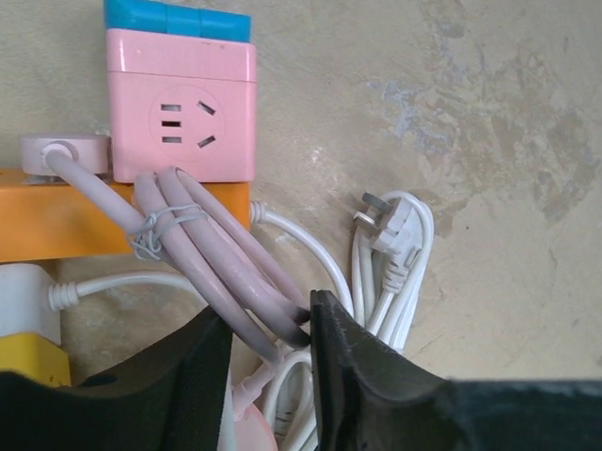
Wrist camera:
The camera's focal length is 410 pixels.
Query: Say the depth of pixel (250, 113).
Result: Around 16.9 cm.
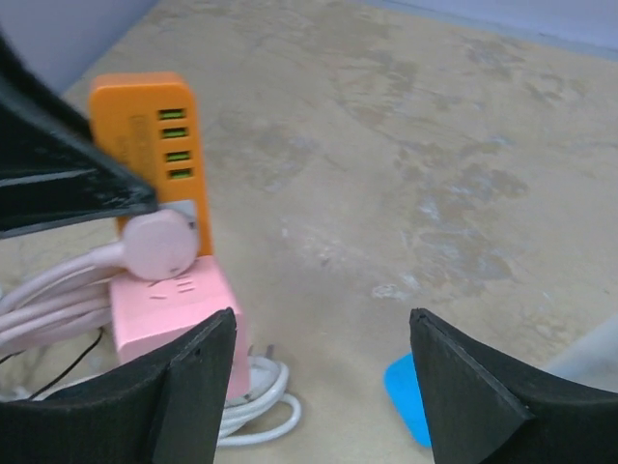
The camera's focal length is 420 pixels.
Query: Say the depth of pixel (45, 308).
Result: Around 21.2 cm.
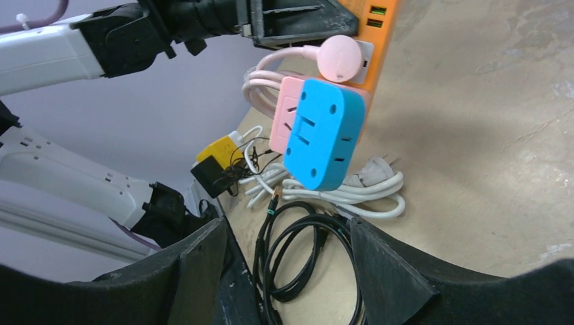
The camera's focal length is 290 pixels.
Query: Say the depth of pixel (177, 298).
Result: Around 7.9 cm.
